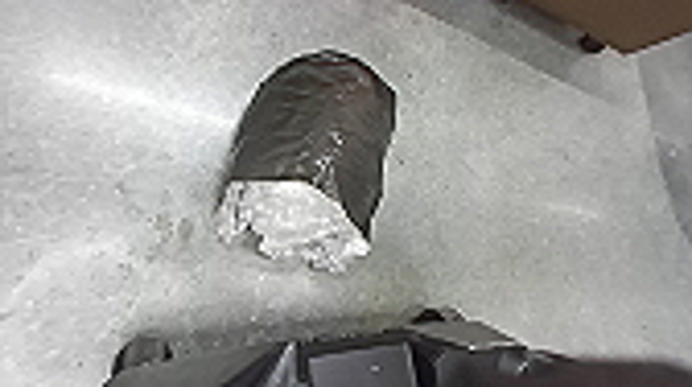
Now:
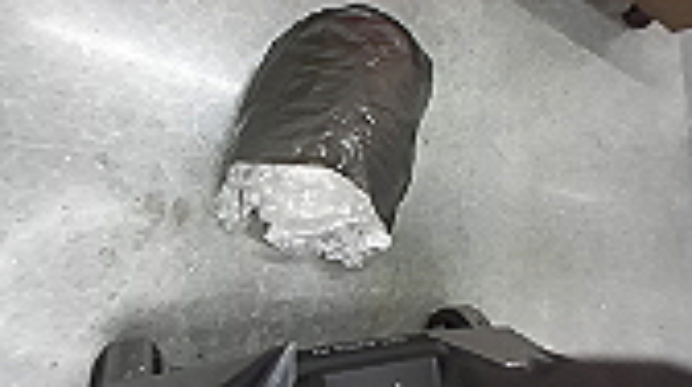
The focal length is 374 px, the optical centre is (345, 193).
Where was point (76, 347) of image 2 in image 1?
[98, 349]
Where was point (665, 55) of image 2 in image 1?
[623, 75]
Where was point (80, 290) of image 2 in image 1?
[102, 299]
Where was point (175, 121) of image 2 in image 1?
[180, 153]
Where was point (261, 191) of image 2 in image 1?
[253, 207]
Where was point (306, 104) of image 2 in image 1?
[287, 133]
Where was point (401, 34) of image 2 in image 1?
[364, 73]
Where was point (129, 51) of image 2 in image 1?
[141, 98]
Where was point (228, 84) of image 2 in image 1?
[224, 120]
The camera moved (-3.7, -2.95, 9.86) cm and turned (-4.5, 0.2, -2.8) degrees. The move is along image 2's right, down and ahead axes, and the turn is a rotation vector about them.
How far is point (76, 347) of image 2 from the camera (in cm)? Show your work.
Same point in image 1: (98, 349)
Lens distortion: small
With the camera's turn undone = (98, 349) rotated by (4.5, -0.2, 2.8) degrees = (97, 304)
Parallax in y = 304 - 347 = -43 px
Pixels from centre = 304 - 193 = 111 px
Depth = (focal length * move down - pixels from centre * move ahead) / parallax = (374 * (-2.95) - 111 * 9.86) / (-43) = (-1103.3 - 1094.46) / (-43) = -2197.76 / (-43) = 51.1 cm
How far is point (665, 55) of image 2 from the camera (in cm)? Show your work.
Same point in image 1: (623, 75)
Lens distortion: small
With the camera's turn undone = (623, 75) rotated by (4.5, -0.2, 2.8) degrees = (635, 56)
Parallax in x = 635 - 665 = -30 px
Pixels from centre = 635 - 345 = 290 px
Depth = (focal length * move right - pixels from centre * move ahead) / parallax = (374 * (-3.7) - 290 * 9.86) / (-30) = (-1383.8 - 2859.4) / (-30) = -4243.2 / (-30) = 141.4 cm
